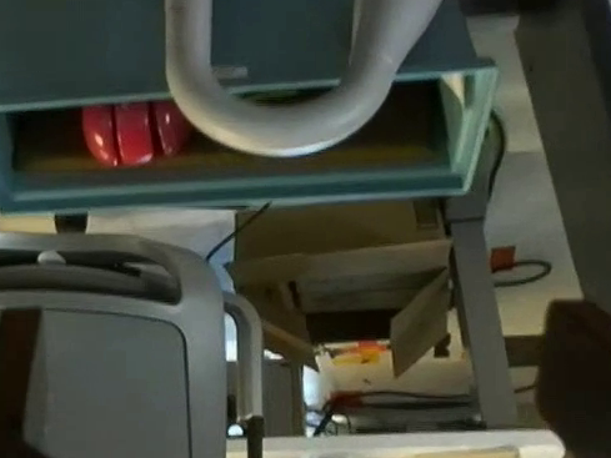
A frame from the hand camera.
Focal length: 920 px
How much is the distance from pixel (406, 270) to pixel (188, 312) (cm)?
Somewhere around 70.1 centimetres.
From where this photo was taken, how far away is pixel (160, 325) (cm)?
Close to 118.2 centimetres.
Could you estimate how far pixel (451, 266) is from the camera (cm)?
The depth is 183.7 centimetres.
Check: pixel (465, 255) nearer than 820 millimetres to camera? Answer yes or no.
no
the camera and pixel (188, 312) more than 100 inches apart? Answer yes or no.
no
